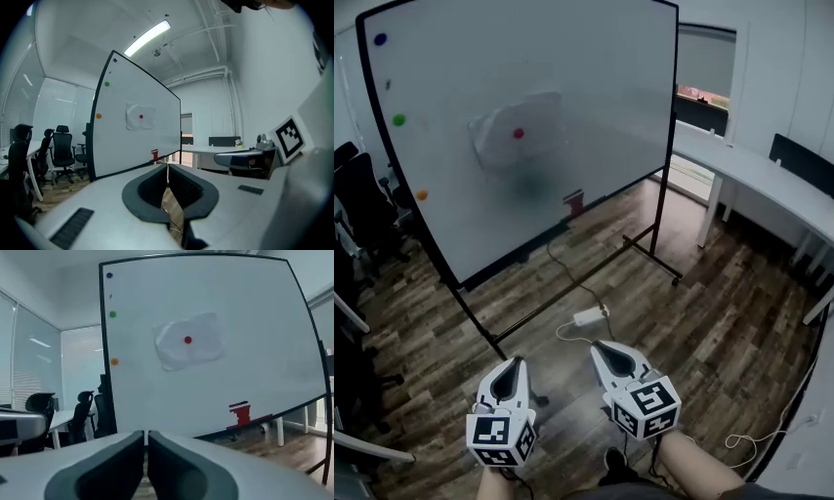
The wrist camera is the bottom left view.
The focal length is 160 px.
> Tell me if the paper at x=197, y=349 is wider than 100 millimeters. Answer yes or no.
Yes.
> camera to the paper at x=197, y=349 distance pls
64.9 centimeters.
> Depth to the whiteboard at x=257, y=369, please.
62.8 centimeters.
